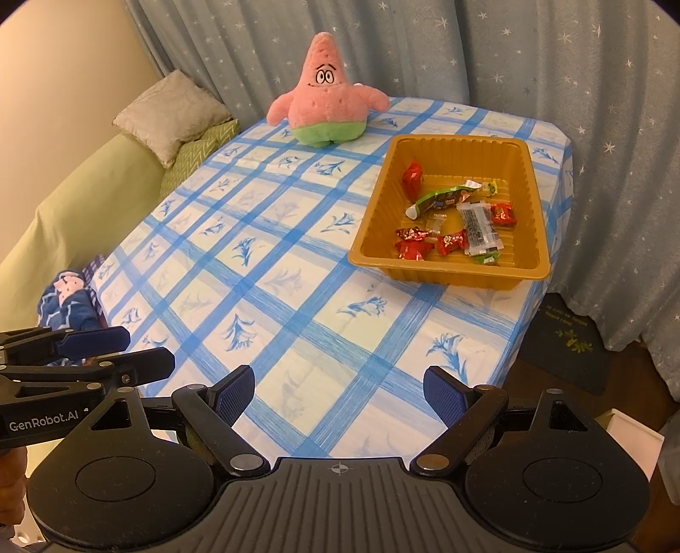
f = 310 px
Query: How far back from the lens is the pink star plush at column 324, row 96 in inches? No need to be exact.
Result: Estimated at 21 in.
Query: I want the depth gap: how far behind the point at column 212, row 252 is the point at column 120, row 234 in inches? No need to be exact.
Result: Approximately 28 in.
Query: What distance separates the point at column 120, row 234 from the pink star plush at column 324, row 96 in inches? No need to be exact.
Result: My estimate is 49 in.
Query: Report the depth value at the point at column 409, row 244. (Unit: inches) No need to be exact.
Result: Close to 15 in.
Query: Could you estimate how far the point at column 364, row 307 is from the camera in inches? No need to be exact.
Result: It's roughly 15 in from the lens.
